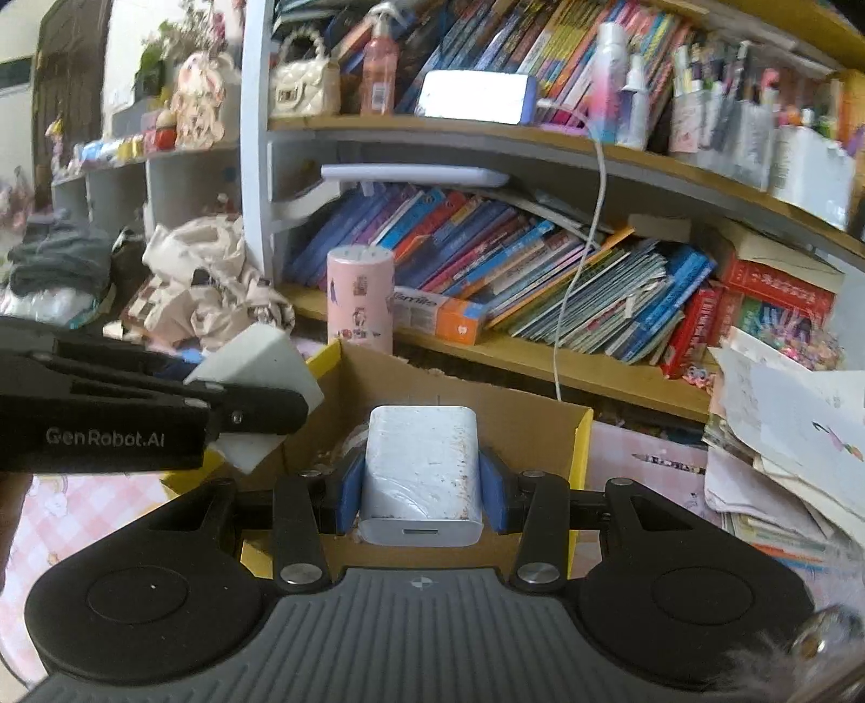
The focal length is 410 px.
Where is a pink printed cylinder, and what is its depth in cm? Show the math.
Position in the image: (358, 272)
Endpoints: (327, 298), (392, 299)
Apparent size = sqrt((392 - 327)^2 + (299 - 298)^2) = 65 px
Physical size ≈ 7.6 cm
Distance from the camera = focal length * physical size / apparent size = 410 * 7.6 / 65 = 47.9 cm
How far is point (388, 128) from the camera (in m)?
0.482
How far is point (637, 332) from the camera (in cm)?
49.9
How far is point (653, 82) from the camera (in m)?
0.326
